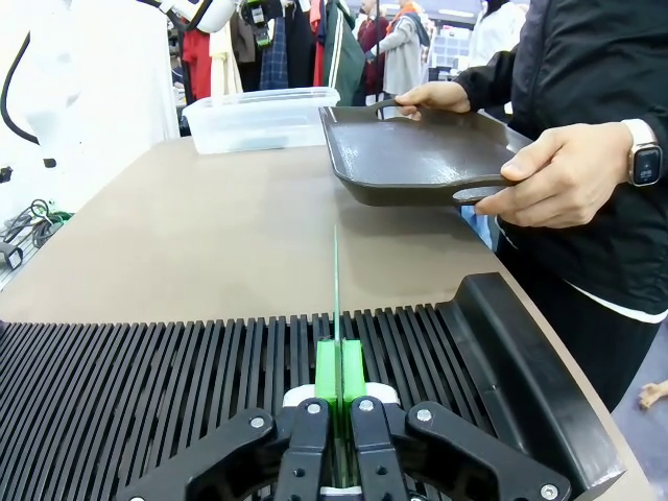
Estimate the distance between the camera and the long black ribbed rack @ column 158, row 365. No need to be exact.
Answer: ~24 cm.
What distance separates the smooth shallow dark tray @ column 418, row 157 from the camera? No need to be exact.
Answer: ~43 cm.
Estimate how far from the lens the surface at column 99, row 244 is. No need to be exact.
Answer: ~42 cm.
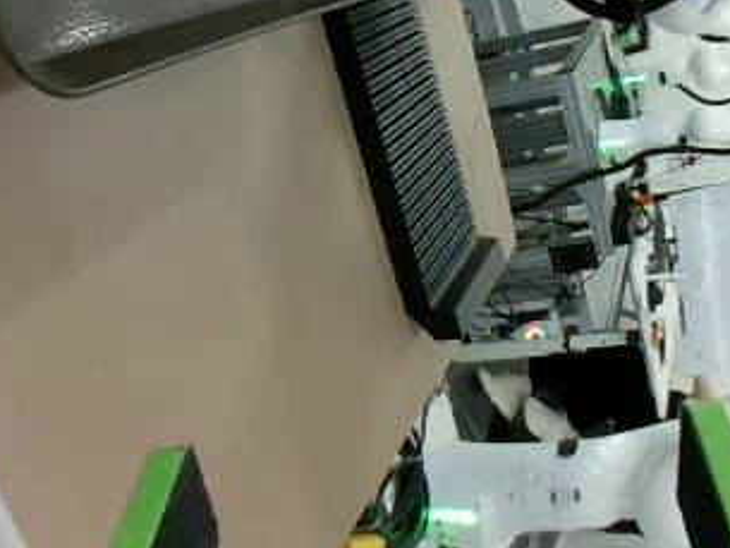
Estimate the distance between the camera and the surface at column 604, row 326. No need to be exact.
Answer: ~305 cm.
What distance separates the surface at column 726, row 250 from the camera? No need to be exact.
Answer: ~265 cm.
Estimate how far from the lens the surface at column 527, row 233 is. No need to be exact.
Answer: ~284 cm.
